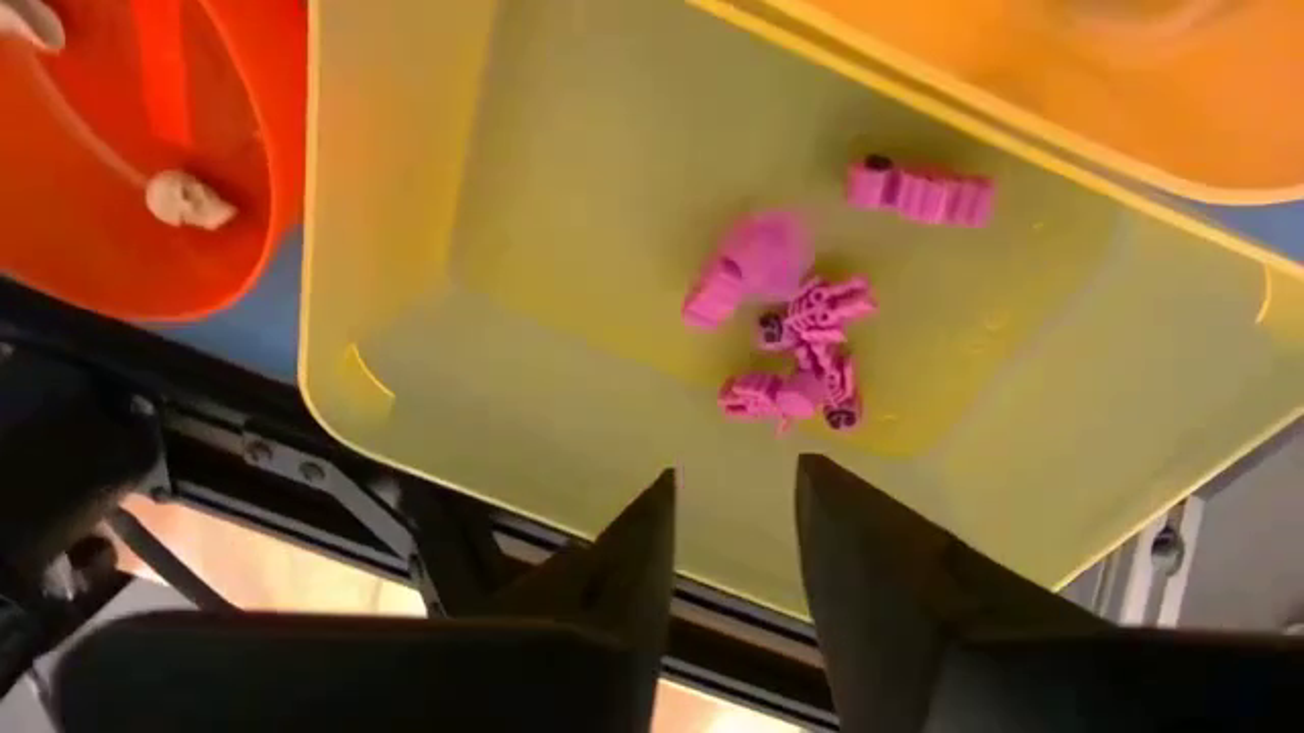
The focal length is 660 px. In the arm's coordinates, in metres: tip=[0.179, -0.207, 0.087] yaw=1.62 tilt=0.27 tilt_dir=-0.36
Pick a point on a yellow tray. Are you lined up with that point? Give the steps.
Yellow tray: pixel (551, 139)
Spot straight below the gripper: (730, 272)
Offset right in the picture ≈ -0.050 m
Offset up in the picture ≈ 0.029 m
Picture right, in the arm's axes = (cos(yaw), sin(yaw)) = (cos(1.62), sin(1.62)) = (-0.049, 0.999)
Picture up, in the arm's axes = (-sin(yaw), cos(yaw)) = (-0.999, -0.049)
Move = offset right × picture right + offset up × picture up = -0.050 × (-0.049, 0.999) + 0.029 × (-0.999, -0.049) = (-0.027, -0.051) m
Goal = tip + move = (0.179, -0.207) + (-0.027, -0.051) = (0.152, -0.258) m
Distance to move = √((-0.027)² + (-0.051)²) = 0.058 m
Lined up (within 0.02 m)? 0.058 ≥ 0.02, so no
